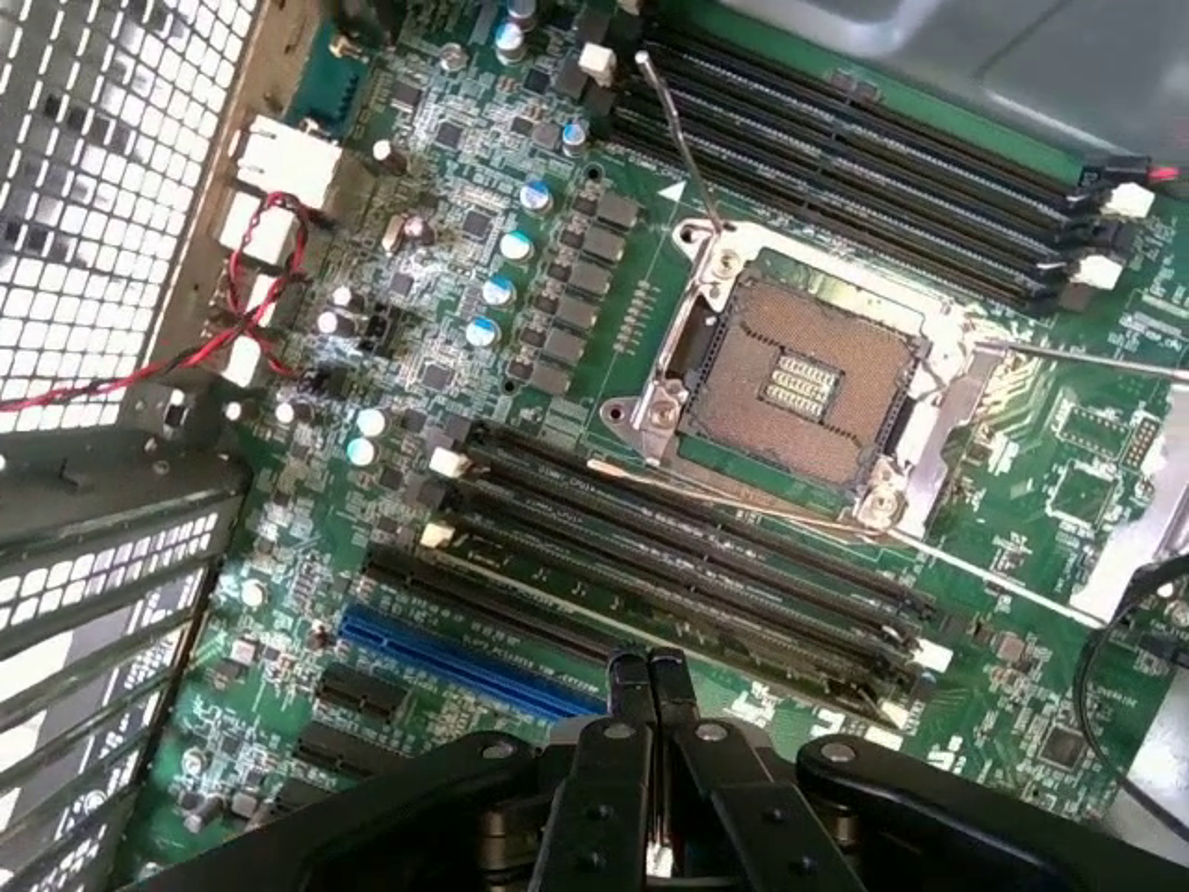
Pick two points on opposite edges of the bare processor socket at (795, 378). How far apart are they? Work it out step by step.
Actual size: about 8.5 cm
Endpoints: (670, 327), (947, 440)
Size in pixels = sqrt((947 - 670)^2 + (440 - 327)^2) = 299 px
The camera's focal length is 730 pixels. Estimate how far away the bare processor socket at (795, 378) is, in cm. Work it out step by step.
Distance from the camera = focal length * actual size / size in pixels = 730 * 8.5 / 299 = 20.8 cm
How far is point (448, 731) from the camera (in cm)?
22.8
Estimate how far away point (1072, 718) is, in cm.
22.2
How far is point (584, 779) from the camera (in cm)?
9.2
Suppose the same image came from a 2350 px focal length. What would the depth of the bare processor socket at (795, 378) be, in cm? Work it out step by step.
Distance from the camera = focal length * actual size / size in pixels = 2350 * 8.5 / 299 = 66.8 cm
